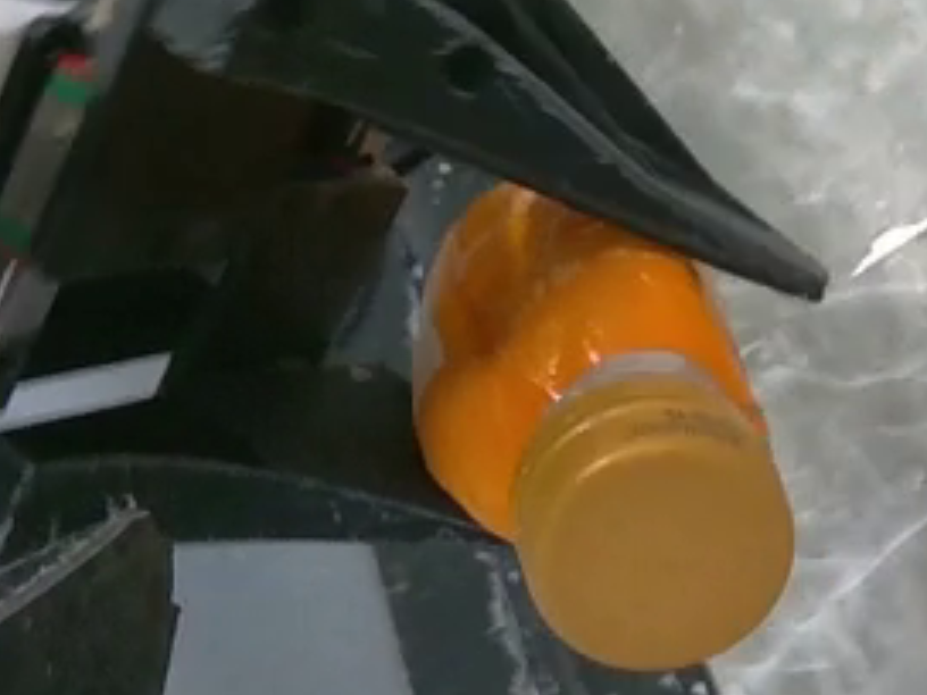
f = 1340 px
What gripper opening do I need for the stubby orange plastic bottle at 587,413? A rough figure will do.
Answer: 52 mm.
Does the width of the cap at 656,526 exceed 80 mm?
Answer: Nope.
